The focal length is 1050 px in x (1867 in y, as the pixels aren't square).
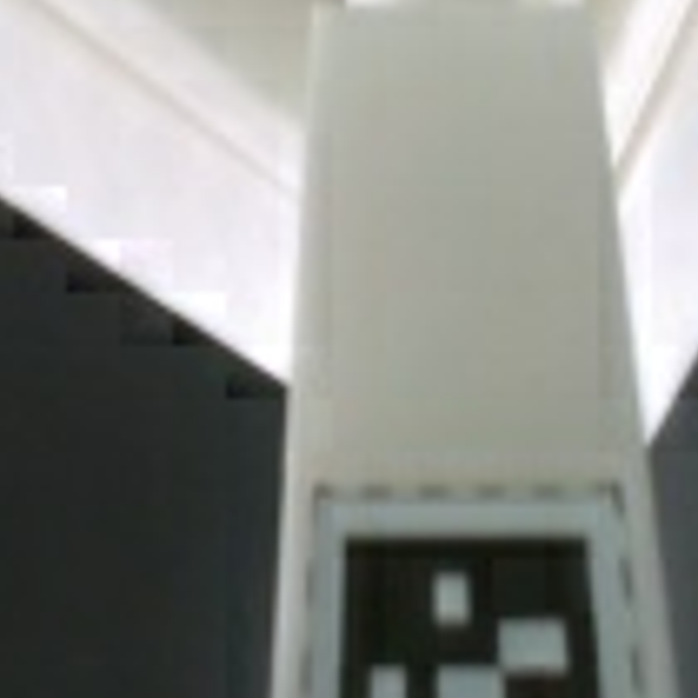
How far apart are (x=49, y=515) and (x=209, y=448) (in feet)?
0.122

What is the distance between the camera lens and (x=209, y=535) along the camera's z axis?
8.88 inches

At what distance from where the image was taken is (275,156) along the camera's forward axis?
0.514 feet

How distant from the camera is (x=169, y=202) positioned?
160 millimetres

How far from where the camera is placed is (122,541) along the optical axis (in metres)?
0.228

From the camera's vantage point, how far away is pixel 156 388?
0.211 metres

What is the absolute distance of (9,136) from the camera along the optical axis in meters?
0.158

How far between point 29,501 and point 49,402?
0.018 meters

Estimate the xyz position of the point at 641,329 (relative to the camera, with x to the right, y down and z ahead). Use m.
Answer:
(0.046, -0.002, 0.163)

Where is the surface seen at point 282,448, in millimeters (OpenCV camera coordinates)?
(-14, 12, 215)

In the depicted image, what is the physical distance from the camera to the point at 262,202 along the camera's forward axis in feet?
0.523

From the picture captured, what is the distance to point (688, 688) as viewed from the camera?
23.5 cm

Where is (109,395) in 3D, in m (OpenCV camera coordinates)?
(-0.048, 0.005, 0.212)

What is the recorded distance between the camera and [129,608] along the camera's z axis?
9.27 inches
